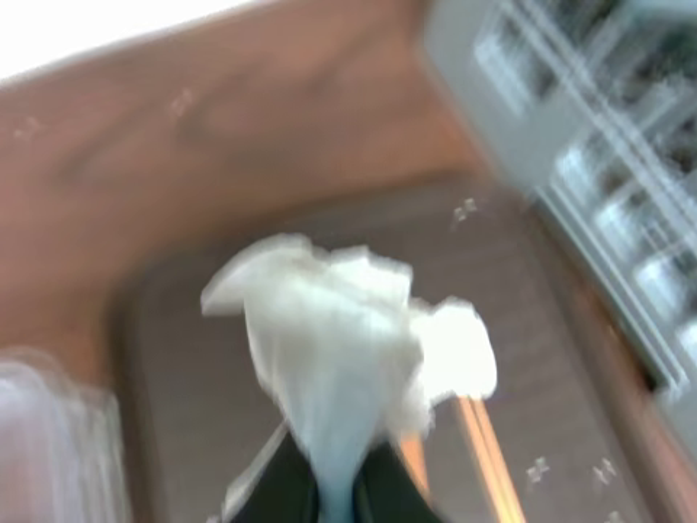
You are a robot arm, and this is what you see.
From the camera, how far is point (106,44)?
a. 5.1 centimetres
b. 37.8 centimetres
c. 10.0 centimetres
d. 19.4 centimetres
b.
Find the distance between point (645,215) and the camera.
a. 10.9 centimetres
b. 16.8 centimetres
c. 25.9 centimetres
c.
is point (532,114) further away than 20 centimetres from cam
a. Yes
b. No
a.
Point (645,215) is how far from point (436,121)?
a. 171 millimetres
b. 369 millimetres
a.
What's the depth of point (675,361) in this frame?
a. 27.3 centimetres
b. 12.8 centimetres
a.
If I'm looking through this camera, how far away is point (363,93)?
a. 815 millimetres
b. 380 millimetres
b.
